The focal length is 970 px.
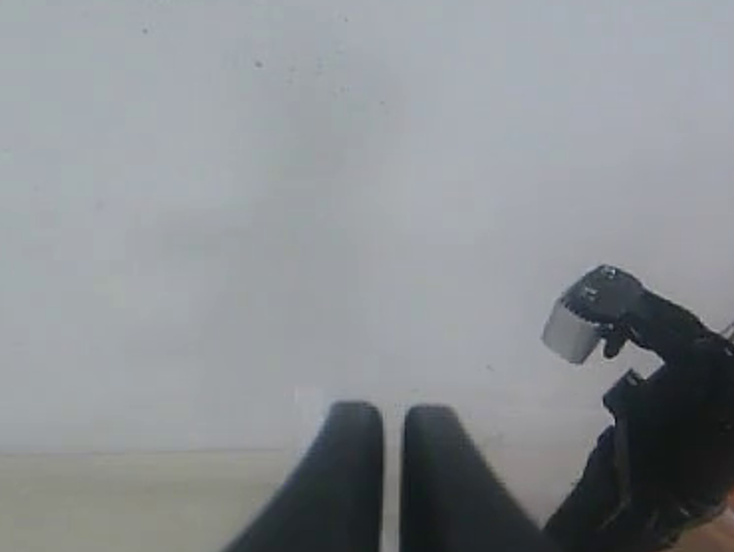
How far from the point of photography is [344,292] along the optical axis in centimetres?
66.3

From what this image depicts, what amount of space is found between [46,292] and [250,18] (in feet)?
0.700

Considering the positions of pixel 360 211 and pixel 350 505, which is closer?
pixel 350 505

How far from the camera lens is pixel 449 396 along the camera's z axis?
0.705 meters

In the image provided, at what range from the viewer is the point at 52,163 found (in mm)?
599

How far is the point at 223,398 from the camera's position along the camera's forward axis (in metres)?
0.671

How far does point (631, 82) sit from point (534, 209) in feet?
0.353

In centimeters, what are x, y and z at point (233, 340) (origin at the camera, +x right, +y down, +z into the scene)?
(-8.9, 4.3, 65.9)

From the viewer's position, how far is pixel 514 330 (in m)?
0.698

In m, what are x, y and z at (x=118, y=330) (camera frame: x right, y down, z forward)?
(-0.161, 0.035, 0.641)

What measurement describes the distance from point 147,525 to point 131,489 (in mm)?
45

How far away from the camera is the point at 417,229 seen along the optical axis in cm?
65.8

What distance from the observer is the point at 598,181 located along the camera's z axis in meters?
0.673

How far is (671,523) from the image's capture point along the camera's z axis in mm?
440

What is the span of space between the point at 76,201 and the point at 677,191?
0.408 m

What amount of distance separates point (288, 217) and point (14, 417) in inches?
8.60

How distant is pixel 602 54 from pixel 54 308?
0.392 meters

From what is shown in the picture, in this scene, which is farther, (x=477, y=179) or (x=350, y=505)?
(x=477, y=179)

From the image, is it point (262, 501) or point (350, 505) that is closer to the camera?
point (350, 505)

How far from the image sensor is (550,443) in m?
0.731

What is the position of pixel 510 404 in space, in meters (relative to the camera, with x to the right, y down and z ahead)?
(0.106, 0.094, 0.718)
